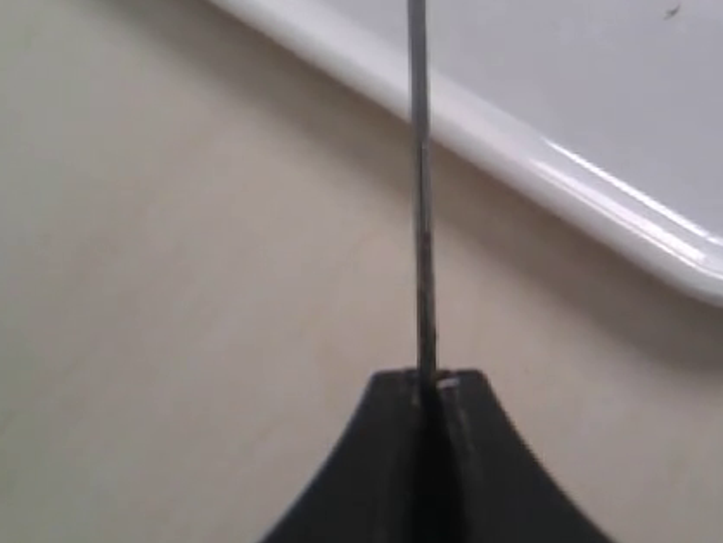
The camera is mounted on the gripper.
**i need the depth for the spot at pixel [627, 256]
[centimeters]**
approximately 19 cm

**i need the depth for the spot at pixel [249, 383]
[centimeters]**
approximately 20 cm

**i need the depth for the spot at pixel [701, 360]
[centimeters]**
approximately 19 cm

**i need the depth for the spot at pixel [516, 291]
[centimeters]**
approximately 20 cm

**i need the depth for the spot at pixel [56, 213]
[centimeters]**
approximately 22 cm

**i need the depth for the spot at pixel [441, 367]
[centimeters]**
approximately 20 cm

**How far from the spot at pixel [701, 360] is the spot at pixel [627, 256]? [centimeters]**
approximately 3 cm

